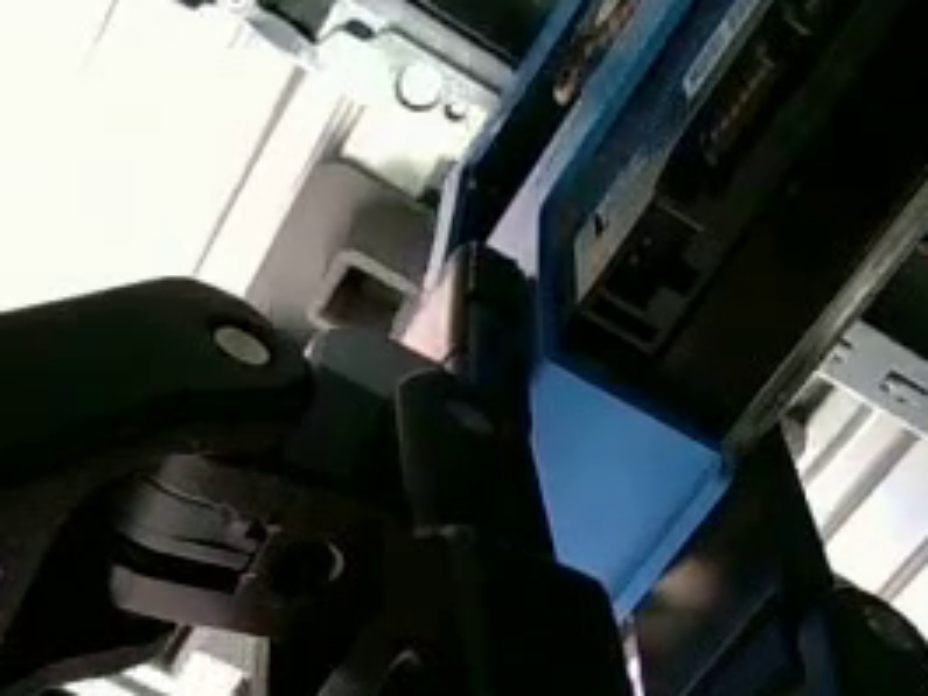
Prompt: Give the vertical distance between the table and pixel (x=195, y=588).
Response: 377 millimeters.

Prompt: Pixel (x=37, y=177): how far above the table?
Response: 0 millimeters.

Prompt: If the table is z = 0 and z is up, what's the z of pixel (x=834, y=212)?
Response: 333 millimeters.

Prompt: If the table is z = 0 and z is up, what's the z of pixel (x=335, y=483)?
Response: 371 millimeters.

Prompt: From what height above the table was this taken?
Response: 465 millimeters.

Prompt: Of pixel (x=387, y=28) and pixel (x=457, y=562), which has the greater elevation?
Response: Pixel (x=457, y=562).

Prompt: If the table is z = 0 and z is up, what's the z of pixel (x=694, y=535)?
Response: 341 millimeters.

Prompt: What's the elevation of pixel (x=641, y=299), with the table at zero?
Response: 333 millimeters.

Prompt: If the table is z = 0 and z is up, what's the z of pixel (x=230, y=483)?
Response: 375 millimeters.

